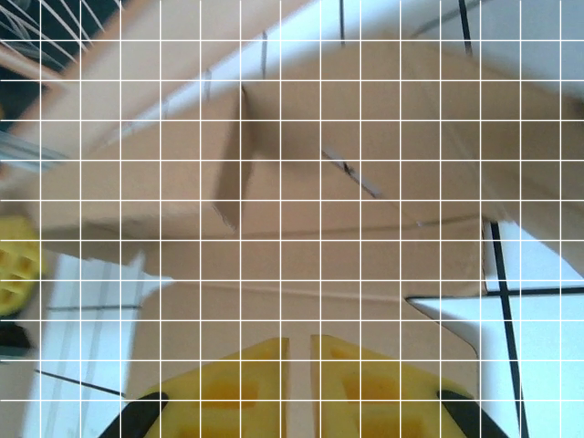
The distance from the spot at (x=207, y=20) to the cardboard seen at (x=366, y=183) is 0.325 metres.
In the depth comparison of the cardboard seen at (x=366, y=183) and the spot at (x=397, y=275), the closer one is the cardboard seen at (x=366, y=183).
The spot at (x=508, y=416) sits 0.183 metres from the camera.
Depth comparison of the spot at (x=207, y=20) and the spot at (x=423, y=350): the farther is the spot at (x=207, y=20).
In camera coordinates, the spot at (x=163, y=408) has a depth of 0.060 metres.
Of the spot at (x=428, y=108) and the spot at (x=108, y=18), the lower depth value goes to the spot at (x=428, y=108).
